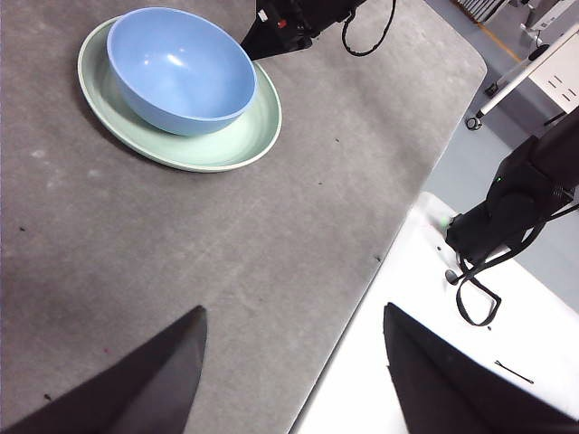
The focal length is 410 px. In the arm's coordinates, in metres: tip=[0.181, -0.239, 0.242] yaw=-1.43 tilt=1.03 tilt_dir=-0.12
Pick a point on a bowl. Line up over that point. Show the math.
Bowl: pixel (182, 68)
Where the gripper would land: (175, 428)
Error right in the image ≈ -0.053 m
Error up in the image ≈ 0.347 m
Image right, in the arm's axes = (cos(yaw), sin(yaw)) = (cos(-1.43), sin(-1.43)) = (0.140, -0.990)
Image up, in the arm's axes = (-sin(yaw), cos(yaw)) = (0.990, 0.140)
Move = error right * image right + error up * image up = -0.053 * (0.140, -0.990) + 0.347 * (0.990, 0.140) = (0.336, 0.101) m
Goal = tip + move = (0.181, -0.239) + (0.336, 0.101) = (0.517, -0.138) m
Distance to move = sqrt(0.336^2 + 0.101^2) = 0.351 m
Lined up before the move (within 0.02 m)? 0.351 >= 0.02, so no
